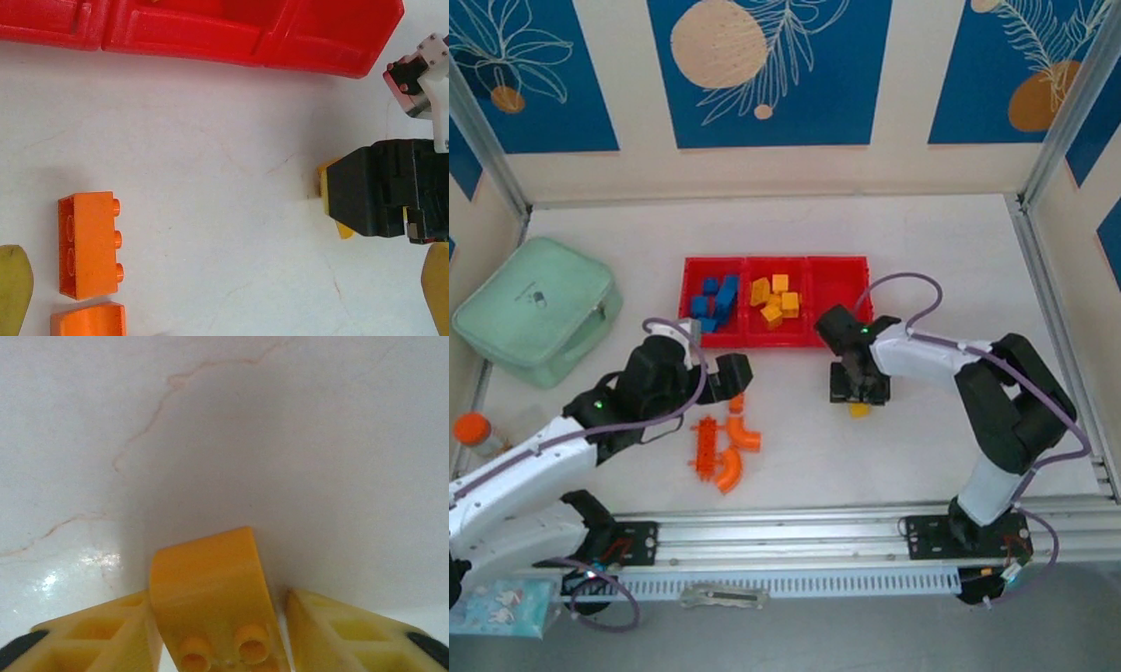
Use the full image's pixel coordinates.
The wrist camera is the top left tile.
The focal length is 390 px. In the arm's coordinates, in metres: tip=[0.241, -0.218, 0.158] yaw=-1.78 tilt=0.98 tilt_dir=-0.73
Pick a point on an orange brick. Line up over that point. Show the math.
Orange brick: pixel (89, 244)
Where the gripper would land: (81, 264)
Gap right in the picture ~ 0.002 m
Gap up in the picture ~ 0.009 m
Picture right, in the arm's axes = (cos(yaw), sin(yaw)) = (cos(-1.78), sin(-1.78)) = (-0.208, -0.978)
Picture up, in the arm's axes = (-sin(yaw), cos(yaw)) = (0.978, -0.208)
Move = gap right * picture right + gap up * picture up = 0.002 * (-0.208, -0.978) + 0.009 * (0.978, -0.208) = (0.008, -0.004) m
Target = tip + move = (0.241, -0.218) + (0.008, -0.004) = (0.249, -0.222) m
Length of the move = sqrt(0.008**2 + (-0.004)**2) = 0.009 m
Lined up already (within 0.02 m)? 0.009 < 0.02, so yes
